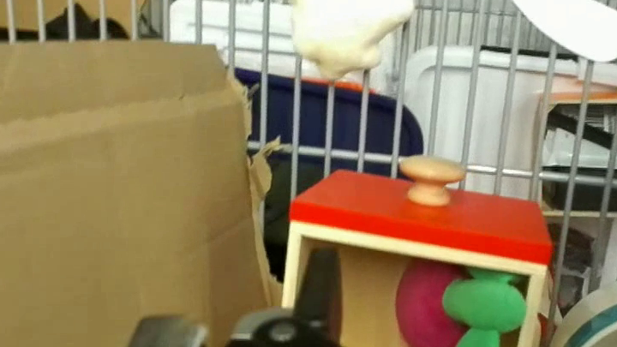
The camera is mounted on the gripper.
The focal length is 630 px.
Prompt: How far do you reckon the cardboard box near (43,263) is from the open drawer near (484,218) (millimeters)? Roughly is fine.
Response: 184 mm

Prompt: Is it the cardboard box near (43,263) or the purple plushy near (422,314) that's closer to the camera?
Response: the cardboard box

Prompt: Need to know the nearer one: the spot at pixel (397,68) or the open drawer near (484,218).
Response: the open drawer near (484,218)

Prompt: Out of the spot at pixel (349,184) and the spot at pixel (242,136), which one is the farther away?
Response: the spot at pixel (242,136)

